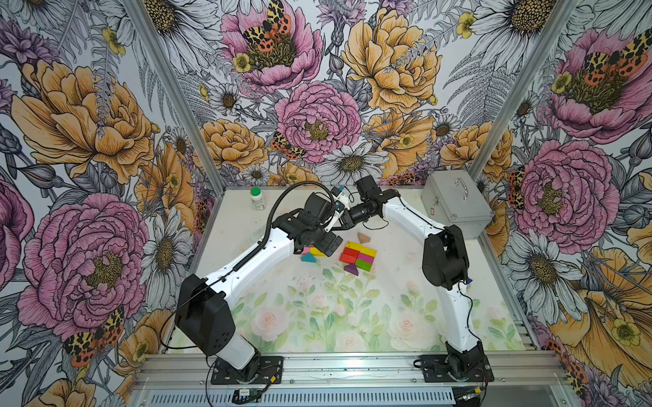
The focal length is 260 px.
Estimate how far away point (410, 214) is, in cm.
66.6
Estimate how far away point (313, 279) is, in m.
0.944
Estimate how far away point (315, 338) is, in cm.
81.4
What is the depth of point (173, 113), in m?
0.918
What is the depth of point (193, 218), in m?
1.048
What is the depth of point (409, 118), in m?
1.008
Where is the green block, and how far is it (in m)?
(360, 264), 0.978 m
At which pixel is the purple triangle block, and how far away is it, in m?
(351, 268), 0.951 m
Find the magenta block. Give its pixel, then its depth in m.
(363, 256), 0.993 m
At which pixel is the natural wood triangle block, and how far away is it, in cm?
(363, 238), 103.8 cm
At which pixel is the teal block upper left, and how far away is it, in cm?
(309, 257), 98.0 cm
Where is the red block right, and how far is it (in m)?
(352, 252), 1.004 m
